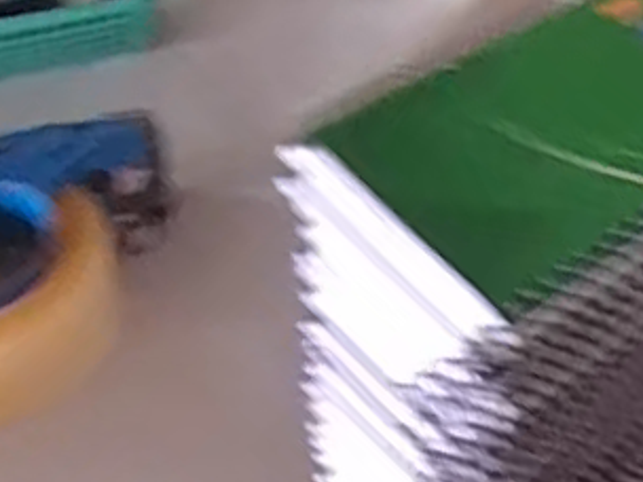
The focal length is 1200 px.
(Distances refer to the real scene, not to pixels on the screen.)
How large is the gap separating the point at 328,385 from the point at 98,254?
0.165 m

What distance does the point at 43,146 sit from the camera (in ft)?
1.845

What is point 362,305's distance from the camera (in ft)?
1.276

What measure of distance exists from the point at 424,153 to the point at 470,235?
37mm

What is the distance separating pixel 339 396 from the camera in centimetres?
41.8

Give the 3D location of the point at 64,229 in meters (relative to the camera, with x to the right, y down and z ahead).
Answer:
(-0.114, -0.005, 0.532)

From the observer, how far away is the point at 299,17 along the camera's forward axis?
727 millimetres

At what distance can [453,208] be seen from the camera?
372mm

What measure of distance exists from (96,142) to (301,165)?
24.7cm

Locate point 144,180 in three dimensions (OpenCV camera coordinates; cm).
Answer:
(-8.6, -3.0, 58.1)

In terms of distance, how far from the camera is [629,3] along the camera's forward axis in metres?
0.365

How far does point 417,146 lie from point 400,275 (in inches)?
1.85

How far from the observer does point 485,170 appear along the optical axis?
374mm

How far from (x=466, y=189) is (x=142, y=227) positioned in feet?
0.887

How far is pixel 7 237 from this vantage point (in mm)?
544

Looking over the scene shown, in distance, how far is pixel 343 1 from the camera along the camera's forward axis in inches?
28.95

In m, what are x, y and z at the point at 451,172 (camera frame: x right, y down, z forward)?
(0.040, -0.021, 0.367)
